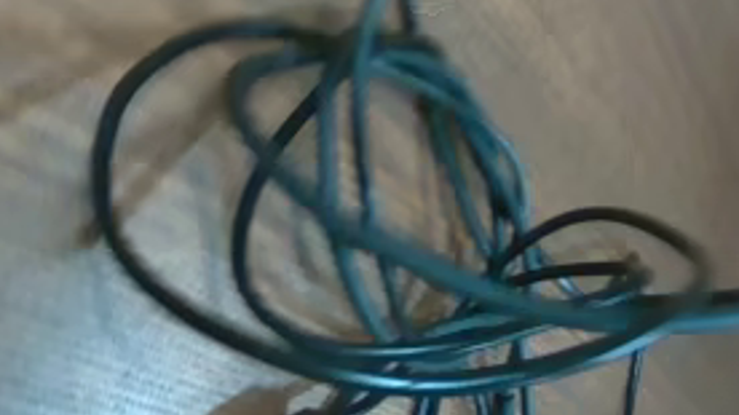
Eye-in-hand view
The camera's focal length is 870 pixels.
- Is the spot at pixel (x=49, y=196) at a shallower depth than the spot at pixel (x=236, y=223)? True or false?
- true
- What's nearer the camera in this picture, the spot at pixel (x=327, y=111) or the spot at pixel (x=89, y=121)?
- the spot at pixel (x=89, y=121)
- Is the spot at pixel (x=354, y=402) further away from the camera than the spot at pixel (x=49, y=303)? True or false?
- true
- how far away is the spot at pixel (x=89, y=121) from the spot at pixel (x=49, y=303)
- about 3.6 cm
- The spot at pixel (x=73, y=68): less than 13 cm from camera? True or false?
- false
